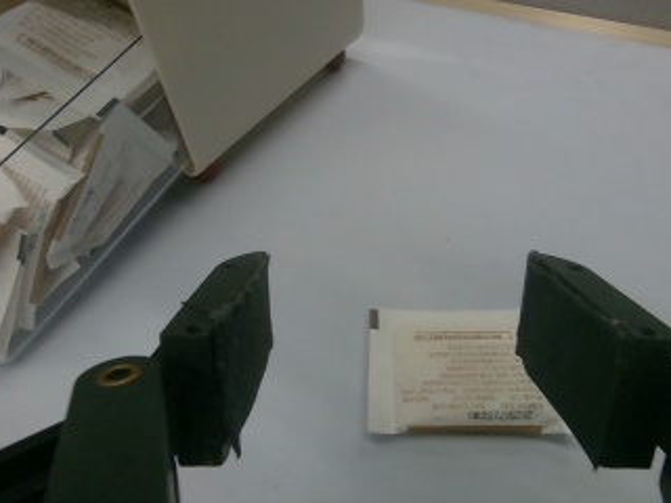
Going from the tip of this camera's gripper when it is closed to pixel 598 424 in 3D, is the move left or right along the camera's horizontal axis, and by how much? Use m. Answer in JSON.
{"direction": "right", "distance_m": 0.029}

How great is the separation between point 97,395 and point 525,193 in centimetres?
20.5

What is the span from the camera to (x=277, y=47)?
0.744 ft

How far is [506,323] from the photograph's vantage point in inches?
6.86

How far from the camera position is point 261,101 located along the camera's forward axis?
23.2 centimetres

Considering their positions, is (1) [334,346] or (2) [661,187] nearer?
(1) [334,346]

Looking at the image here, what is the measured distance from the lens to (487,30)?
321mm

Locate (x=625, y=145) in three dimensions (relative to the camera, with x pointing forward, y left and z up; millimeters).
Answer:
(235, -155, 57)

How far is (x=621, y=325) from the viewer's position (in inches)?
2.63

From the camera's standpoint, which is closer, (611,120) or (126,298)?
(126,298)

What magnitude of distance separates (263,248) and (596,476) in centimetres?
15.2

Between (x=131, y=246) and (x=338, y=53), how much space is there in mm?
164

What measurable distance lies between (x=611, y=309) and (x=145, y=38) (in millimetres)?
170

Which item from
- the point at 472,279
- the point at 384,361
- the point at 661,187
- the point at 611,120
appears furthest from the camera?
the point at 611,120

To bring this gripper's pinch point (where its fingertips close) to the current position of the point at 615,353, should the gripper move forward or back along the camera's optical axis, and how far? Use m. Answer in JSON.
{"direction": "back", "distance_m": 0.045}

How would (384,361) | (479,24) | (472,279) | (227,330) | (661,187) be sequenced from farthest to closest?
(479,24), (661,187), (472,279), (384,361), (227,330)

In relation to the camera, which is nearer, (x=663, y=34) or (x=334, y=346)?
(x=334, y=346)

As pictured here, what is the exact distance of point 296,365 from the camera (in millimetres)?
171

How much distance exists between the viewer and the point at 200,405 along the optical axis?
0.232ft

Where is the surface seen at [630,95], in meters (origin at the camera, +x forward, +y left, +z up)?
(0.263, -0.176, 0.093)

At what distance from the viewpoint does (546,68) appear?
0.286 m

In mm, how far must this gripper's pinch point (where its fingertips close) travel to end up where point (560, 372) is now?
44

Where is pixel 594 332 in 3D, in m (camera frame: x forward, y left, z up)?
(0.072, -0.042, -0.013)

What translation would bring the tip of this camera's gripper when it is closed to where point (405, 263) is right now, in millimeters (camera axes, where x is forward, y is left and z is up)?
(85, -17, 2)

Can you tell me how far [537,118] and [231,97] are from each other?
0.552ft

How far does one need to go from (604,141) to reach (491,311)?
132mm

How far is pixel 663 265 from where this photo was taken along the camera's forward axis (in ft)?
0.615
